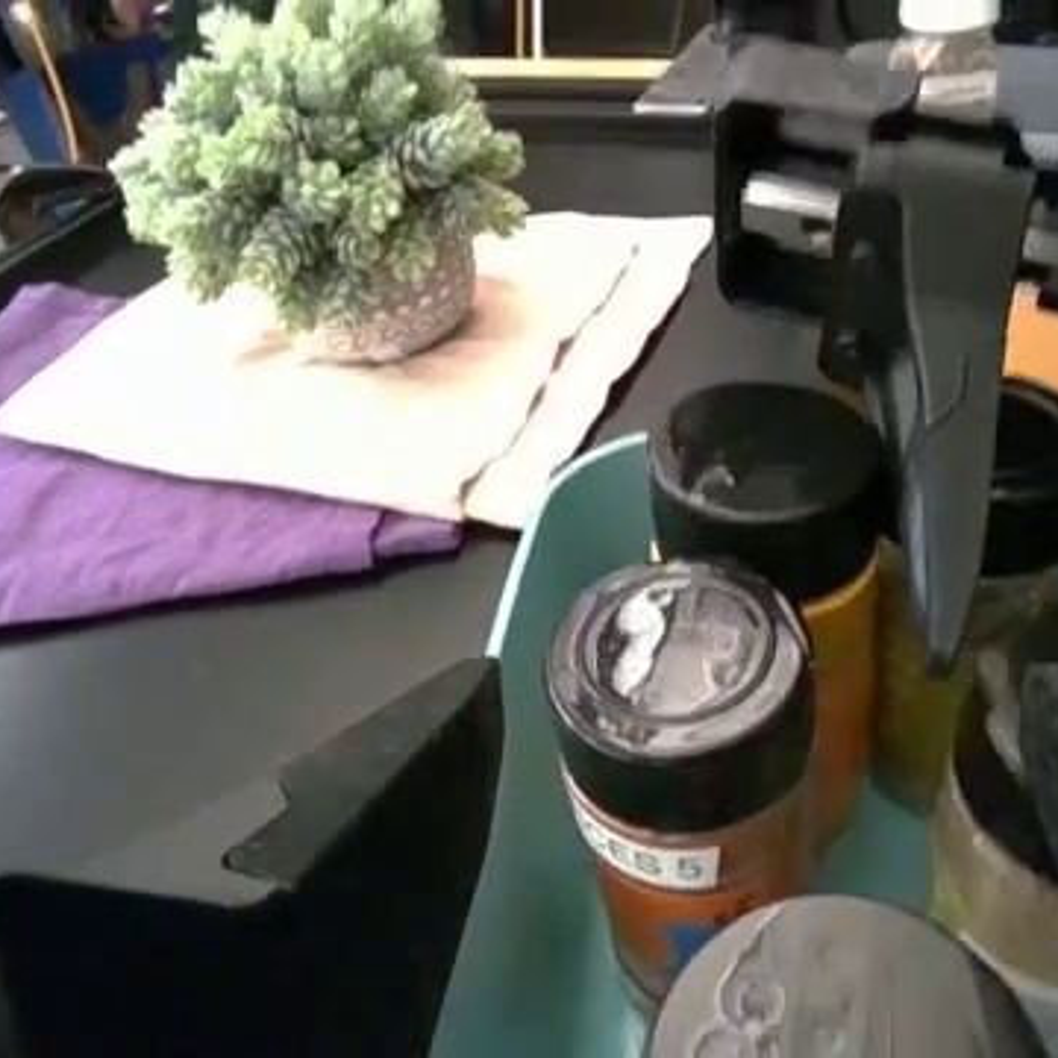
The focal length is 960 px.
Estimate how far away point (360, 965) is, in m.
0.07
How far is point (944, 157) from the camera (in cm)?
15.7
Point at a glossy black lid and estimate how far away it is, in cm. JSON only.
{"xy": [680, 689], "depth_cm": 15.0}
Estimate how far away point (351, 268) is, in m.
0.36
